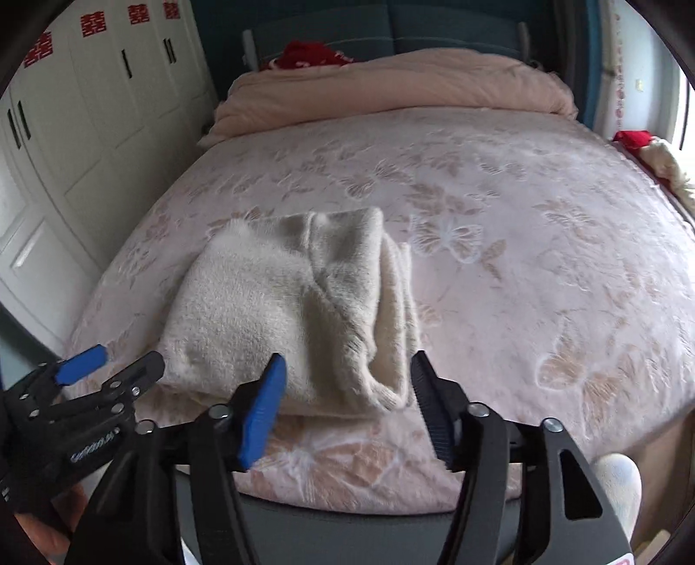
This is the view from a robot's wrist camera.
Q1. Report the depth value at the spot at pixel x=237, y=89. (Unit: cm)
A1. 98.0

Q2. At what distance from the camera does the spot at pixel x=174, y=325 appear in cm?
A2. 24.9

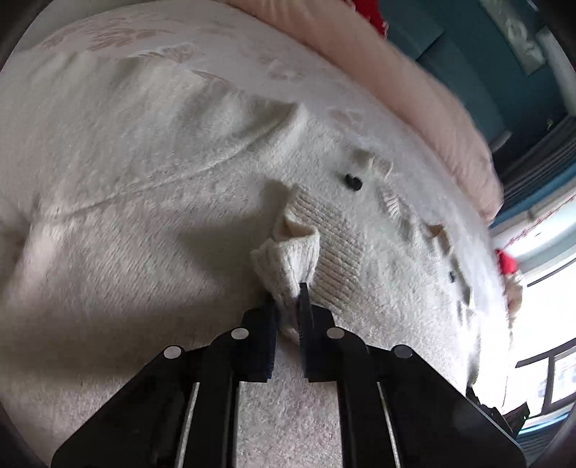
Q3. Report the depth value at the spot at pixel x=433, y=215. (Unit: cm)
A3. 28.2

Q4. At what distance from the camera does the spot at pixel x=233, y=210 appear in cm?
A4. 10.7

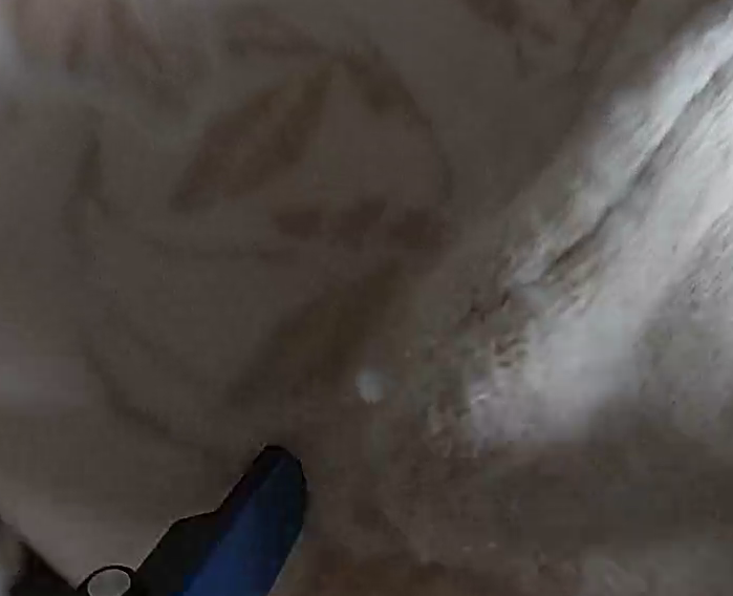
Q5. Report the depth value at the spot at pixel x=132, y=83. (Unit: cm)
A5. 11.8

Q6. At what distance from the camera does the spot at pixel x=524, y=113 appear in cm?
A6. 14.2

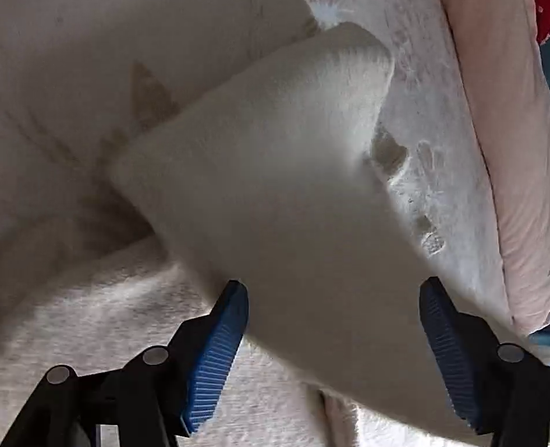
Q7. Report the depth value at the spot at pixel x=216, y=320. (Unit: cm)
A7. 9.6

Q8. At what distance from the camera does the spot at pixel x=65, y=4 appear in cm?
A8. 9.8

